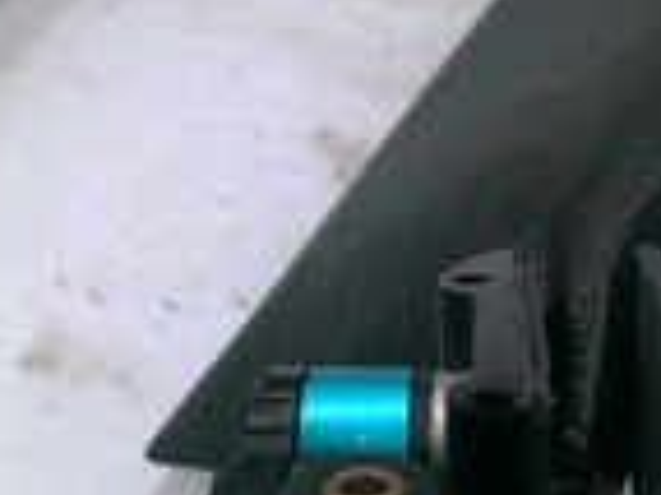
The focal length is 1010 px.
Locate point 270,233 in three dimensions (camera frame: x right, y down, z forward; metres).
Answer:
(-0.012, -0.003, 0.216)

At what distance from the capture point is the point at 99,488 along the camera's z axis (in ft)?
0.598

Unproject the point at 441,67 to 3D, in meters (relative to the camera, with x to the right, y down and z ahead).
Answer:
(0.028, -0.043, 0.244)

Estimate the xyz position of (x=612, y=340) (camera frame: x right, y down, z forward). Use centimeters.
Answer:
(3.4, 1.1, 11.7)

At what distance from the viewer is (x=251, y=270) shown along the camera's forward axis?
0.210 metres

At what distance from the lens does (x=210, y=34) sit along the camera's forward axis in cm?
26.5

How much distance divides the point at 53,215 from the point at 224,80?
0.172ft

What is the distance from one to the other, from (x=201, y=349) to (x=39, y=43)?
0.115 meters

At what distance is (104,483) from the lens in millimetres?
183

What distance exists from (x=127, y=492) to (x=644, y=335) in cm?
10.7

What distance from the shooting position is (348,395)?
0.088 m

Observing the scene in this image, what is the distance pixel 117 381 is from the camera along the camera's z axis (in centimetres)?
19.7

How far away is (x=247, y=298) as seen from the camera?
8.09 inches

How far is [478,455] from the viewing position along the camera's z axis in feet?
0.268

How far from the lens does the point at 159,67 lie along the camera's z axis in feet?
0.853

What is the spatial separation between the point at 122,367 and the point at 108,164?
0.058 m
